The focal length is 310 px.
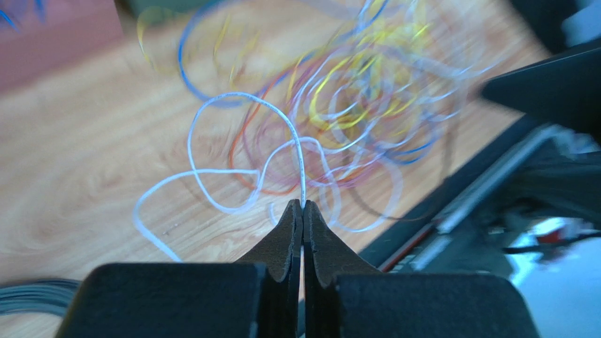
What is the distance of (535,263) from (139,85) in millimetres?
495

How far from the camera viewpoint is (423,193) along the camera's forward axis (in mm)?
340

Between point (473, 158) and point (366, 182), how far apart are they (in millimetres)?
162

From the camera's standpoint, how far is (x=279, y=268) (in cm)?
7.0

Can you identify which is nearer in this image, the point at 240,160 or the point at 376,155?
the point at 240,160

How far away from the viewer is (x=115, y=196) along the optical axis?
0.229 meters

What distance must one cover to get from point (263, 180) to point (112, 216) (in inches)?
4.70

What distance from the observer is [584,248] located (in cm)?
43.1

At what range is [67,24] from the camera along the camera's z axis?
0.186 metres

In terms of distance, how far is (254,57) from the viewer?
27.9cm

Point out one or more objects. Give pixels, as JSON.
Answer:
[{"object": "white cable", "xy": [243, 99]}]

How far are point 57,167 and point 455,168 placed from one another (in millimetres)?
384

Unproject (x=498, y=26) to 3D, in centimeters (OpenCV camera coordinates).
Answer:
(26.4, -19.8, 41.1)

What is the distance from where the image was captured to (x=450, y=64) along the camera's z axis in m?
0.371

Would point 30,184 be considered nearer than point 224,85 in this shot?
Yes

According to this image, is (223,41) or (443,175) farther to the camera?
(443,175)

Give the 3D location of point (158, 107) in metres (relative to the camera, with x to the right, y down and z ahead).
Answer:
(-0.118, -0.052, 0.245)

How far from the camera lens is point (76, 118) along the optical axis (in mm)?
224
